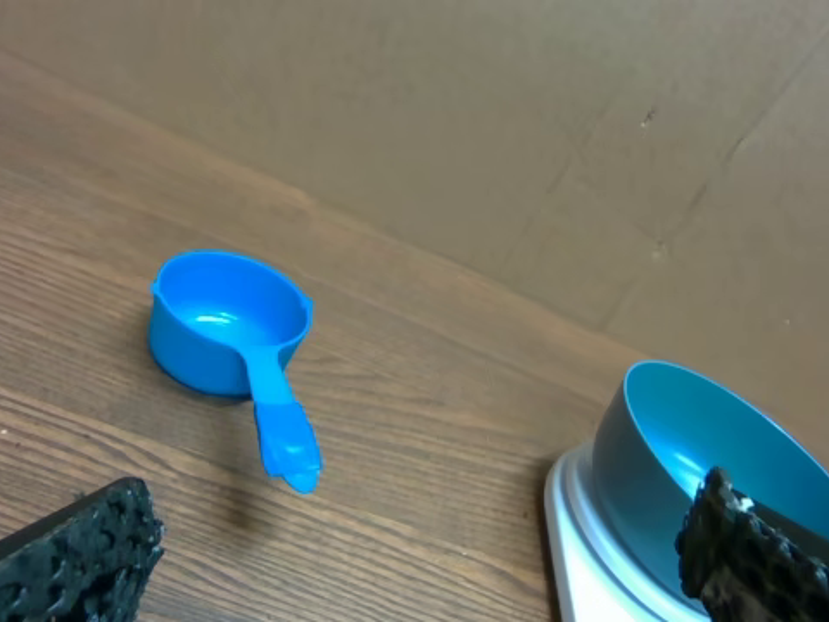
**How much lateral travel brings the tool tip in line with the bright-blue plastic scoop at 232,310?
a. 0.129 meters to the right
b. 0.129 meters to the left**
b

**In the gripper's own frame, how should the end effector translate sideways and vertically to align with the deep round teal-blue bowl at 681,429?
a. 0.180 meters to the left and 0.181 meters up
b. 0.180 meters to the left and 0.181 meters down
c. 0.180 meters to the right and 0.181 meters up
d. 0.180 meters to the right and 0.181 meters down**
d

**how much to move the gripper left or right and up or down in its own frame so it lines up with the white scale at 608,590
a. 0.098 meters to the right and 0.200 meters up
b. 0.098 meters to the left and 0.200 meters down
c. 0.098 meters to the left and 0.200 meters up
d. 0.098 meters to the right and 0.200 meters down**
d

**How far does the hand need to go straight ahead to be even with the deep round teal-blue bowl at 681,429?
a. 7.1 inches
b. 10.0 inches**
b

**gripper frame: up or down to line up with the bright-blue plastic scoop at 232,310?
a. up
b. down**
b

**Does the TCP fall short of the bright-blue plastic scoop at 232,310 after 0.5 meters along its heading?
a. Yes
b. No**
b

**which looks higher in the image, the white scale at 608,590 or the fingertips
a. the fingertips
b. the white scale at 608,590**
a

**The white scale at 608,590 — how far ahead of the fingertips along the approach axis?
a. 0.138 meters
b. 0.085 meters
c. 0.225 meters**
a

